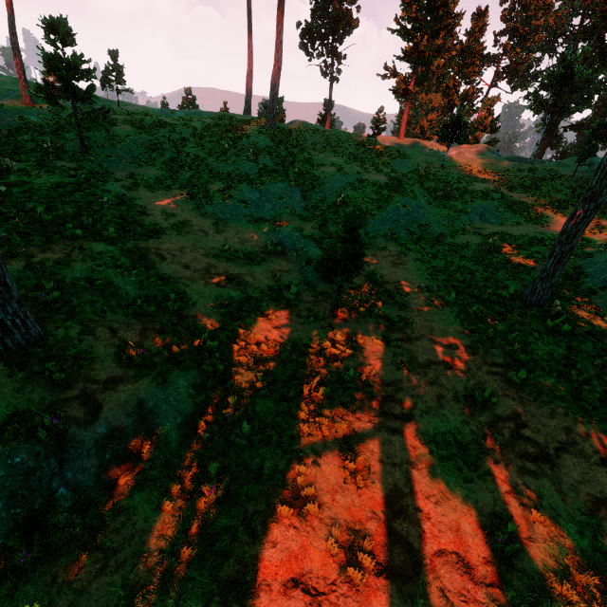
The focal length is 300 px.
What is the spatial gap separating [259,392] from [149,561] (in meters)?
3.45

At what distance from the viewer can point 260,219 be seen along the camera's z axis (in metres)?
16.0

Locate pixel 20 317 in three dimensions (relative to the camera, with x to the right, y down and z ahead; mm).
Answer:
(-5622, 273, 6027)

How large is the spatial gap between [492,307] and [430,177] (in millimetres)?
15630

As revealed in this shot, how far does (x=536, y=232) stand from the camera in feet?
56.9

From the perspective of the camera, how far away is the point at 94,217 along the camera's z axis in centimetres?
1205

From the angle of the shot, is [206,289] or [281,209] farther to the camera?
[281,209]

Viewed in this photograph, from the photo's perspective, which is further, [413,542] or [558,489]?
[558,489]

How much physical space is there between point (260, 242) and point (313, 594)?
1239cm

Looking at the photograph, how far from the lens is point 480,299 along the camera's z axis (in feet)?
38.9

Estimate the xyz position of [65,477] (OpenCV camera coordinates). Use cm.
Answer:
(-389, 285, 497)

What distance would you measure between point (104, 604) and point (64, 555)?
966 mm

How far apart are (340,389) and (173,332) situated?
468cm

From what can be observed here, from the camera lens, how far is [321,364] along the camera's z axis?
27.2 ft

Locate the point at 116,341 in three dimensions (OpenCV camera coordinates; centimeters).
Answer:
(-448, 92, 726)

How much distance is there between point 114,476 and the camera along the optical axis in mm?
5320

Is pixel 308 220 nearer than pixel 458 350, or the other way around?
pixel 458 350

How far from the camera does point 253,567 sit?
4.50m

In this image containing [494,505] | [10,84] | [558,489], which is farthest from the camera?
[10,84]

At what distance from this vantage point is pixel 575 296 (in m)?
11.9

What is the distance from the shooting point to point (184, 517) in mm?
4879

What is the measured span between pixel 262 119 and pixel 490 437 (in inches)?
1340

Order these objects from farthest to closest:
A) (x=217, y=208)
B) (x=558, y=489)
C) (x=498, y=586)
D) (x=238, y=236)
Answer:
(x=217, y=208) > (x=238, y=236) > (x=558, y=489) > (x=498, y=586)
